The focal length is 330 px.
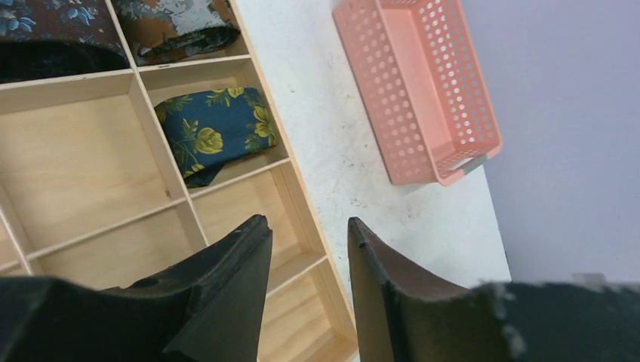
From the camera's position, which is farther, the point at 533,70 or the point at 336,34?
the point at 533,70

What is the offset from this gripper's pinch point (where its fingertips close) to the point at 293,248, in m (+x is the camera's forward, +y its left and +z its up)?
(0.225, 0.023, -0.056)

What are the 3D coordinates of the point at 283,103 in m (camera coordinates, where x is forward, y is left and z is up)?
(0.395, 0.042, 0.098)

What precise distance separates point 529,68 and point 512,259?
0.399m

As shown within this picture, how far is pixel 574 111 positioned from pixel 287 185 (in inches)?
21.76

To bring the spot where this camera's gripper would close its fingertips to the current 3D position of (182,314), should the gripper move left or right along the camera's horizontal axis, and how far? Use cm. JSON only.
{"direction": "left", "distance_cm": 1.8}

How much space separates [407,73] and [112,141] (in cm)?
44.5

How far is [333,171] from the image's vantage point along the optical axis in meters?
0.426

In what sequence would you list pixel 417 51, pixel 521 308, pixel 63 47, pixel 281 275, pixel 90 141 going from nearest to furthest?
pixel 521 308
pixel 63 47
pixel 90 141
pixel 281 275
pixel 417 51

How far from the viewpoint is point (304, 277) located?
38.1 centimetres

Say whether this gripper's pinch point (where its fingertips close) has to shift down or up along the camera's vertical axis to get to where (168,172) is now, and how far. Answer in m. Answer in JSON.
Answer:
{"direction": "up", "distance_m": 0.028}

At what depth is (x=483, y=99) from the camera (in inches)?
20.98

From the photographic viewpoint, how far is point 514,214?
2.263 feet

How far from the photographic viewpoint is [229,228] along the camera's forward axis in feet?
1.090

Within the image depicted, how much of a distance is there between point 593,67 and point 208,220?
65.3 cm

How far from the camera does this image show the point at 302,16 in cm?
43.0

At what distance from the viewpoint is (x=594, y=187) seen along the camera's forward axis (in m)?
0.577

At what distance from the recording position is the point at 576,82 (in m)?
0.562

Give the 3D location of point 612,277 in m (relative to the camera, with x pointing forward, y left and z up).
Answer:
(0.588, -0.536, -0.169)

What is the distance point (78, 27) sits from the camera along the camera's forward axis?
0.694 feet

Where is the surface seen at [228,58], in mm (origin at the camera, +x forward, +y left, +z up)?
(306, 84, 119)

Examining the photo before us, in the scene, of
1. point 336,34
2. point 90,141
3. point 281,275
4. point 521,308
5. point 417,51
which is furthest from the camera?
point 417,51

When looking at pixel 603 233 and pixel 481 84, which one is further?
pixel 603 233

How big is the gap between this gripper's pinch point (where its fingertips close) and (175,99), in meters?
0.180

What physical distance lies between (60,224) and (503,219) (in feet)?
2.494

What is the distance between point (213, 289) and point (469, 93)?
1.895 feet
